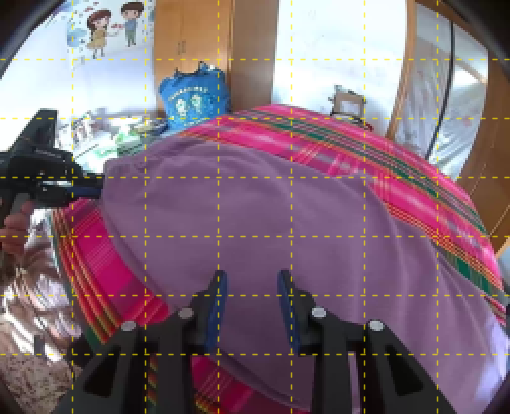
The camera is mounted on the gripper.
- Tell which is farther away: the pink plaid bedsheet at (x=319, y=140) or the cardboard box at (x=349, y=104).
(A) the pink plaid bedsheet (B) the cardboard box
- (B) the cardboard box
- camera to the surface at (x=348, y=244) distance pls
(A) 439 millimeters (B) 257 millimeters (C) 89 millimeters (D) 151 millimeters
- (D) 151 millimeters
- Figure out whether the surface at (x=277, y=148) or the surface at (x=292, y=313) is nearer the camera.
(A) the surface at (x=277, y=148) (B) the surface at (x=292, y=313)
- (B) the surface at (x=292, y=313)
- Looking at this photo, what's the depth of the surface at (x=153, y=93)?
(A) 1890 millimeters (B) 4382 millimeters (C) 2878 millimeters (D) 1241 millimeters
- (D) 1241 millimeters
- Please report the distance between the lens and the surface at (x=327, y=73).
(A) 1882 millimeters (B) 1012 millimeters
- (B) 1012 millimeters
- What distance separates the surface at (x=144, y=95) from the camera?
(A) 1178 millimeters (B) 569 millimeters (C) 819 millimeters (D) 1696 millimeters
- (A) 1178 millimeters
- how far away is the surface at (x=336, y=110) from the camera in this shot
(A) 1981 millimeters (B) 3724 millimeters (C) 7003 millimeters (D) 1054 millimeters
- (D) 1054 millimeters
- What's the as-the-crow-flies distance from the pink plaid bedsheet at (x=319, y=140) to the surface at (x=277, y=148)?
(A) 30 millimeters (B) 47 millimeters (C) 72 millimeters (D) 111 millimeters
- (D) 111 millimeters
